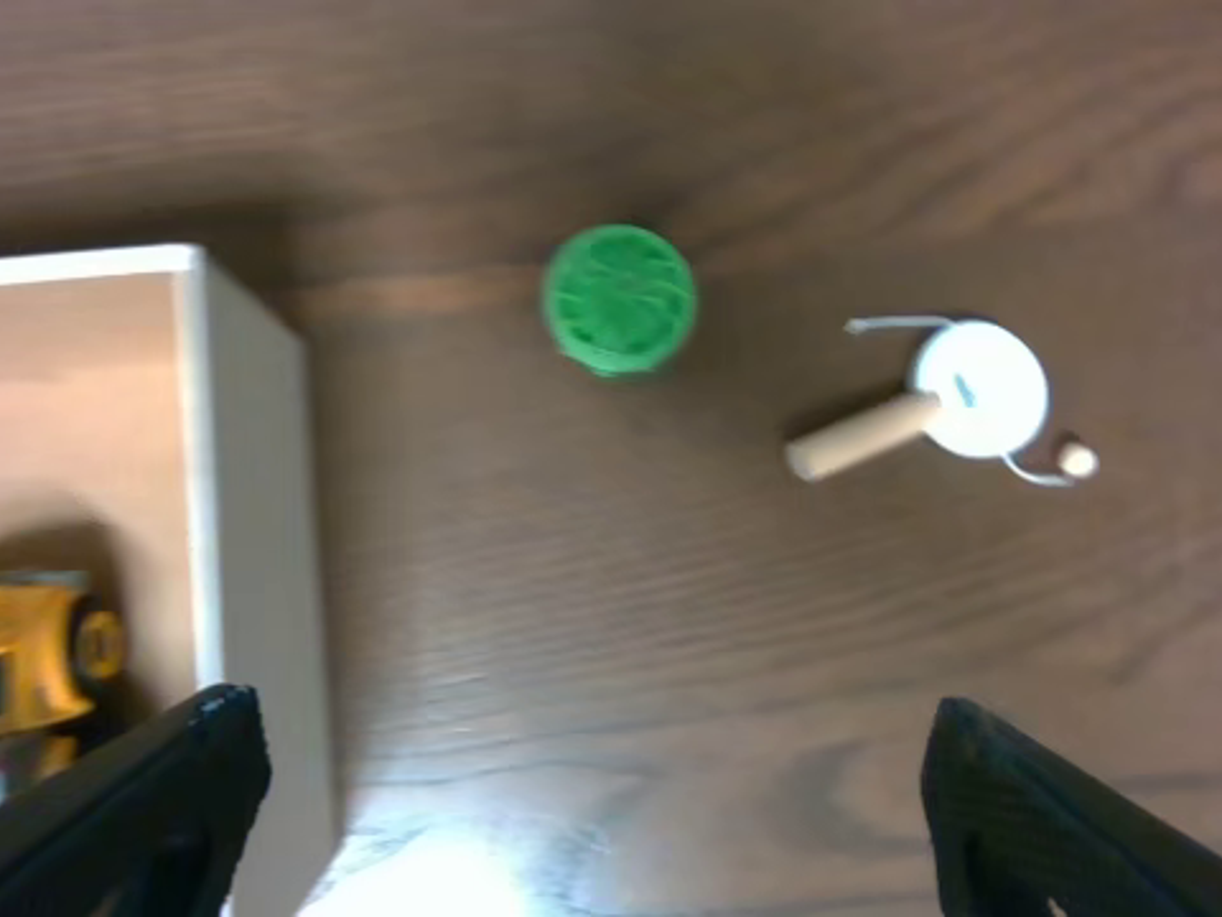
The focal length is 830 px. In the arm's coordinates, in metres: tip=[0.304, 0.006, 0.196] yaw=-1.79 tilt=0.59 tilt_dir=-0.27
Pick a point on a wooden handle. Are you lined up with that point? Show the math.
Wooden handle: pixel (882, 429)
Where the gripper would land: (564, 643)
Offset right in the image ≈ 0.114 m
Offset up in the image ≈ 0.078 m
Image right, in the arm's axes = (cos(yaw), sin(yaw)) = (cos(-1.79), sin(-1.79)) = (-0.217, -0.976)
Image up, in the arm's axes = (-sin(yaw), cos(yaw)) = (0.976, -0.217)
Move = offset right × image right + offset up × image up = 0.114 × (-0.217, -0.976) + 0.078 × (0.976, -0.217) = (0.051, -0.128) m
New position = tip + move = (0.304, 0.006) + (0.051, -0.128) = (0.355, -0.122) m
Length of the move = √(0.051² + (-0.128)²) = 0.138 m
Lined up (within 0.02 m)? 0.138 ≥ 0.02, so no
